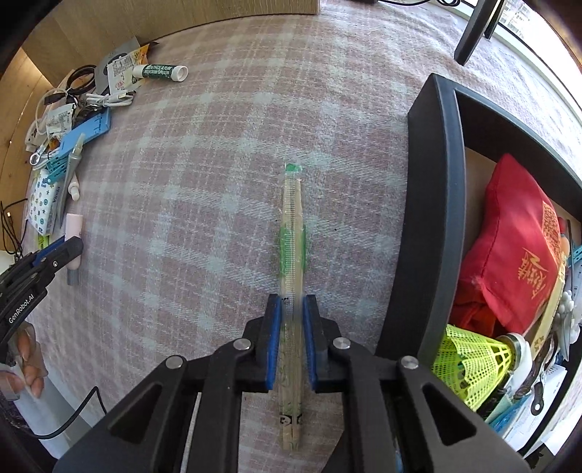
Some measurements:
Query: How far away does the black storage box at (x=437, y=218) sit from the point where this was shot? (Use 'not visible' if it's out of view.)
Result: It's 8 centimetres away.
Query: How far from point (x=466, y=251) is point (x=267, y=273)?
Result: They're about 13 centimetres apart.
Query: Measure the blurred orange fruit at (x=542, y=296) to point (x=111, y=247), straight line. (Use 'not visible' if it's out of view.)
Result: not visible
